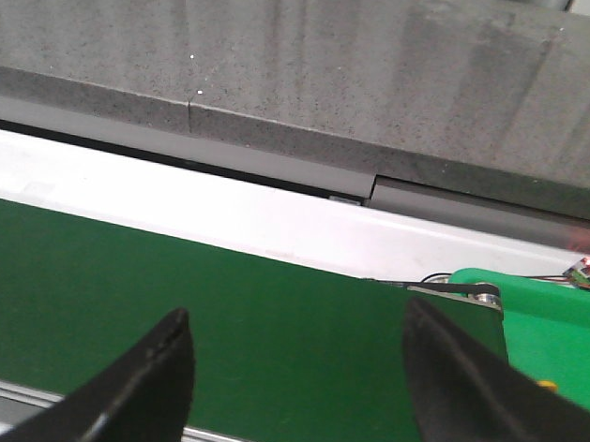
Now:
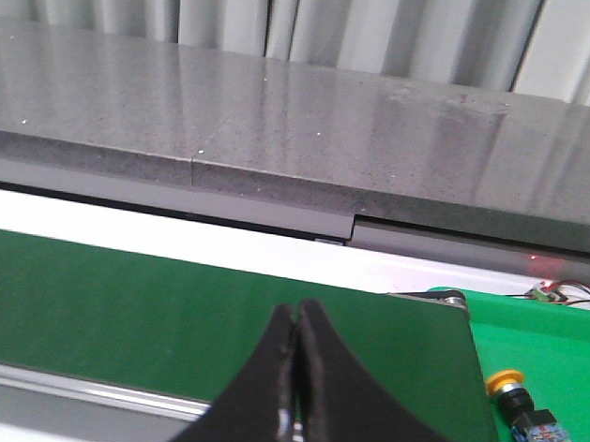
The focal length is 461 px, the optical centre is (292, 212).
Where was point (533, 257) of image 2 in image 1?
[577, 229]
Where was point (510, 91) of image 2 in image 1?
[566, 10]
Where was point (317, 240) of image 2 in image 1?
[332, 198]
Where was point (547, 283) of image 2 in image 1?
[589, 261]
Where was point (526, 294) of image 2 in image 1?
[565, 275]
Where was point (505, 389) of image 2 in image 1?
hidden
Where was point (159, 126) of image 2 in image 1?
[153, 55]
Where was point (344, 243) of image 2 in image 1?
[362, 203]
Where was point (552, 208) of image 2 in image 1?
out of view
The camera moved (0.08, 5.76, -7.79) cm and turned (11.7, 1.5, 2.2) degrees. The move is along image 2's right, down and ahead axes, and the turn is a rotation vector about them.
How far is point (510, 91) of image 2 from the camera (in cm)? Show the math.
Same point in image 1: (566, 10)
Lens distortion: small
Without the rotation = (566, 10) rotated by (-11.7, -1.5, -2.2) degrees = (527, 107)
Shift in x = 527 - 510 = 17 px
Pixels from centre = 527 - 292 = 235 px
Depth = (focal length × move right - pixels from centre × move ahead) / shift = (461 × 0.08 - 235 × (-7.79)) / 17 = (36.88 - (-1830.65)) / 17 = 1867.53 / 17 = 109.9 cm
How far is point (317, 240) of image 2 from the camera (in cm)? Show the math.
Same point in image 1: (332, 198)
Lens distortion: small
Without the rotation = (332, 198) rotated by (-11.7, -1.5, -2.2) degrees = (322, 292)
Shift in y = 292 - 240 = 52 px
Pixels from centre = 292 - 212 = 80 px
Depth = (focal length × move down - pixels from centre × move ahead) / shift = (461 × 5.76 - 80 × (-7.79)) / 52 = (2655.36 - (-623.2)) / 52 = 3278.56 / 52 = 63.0 cm
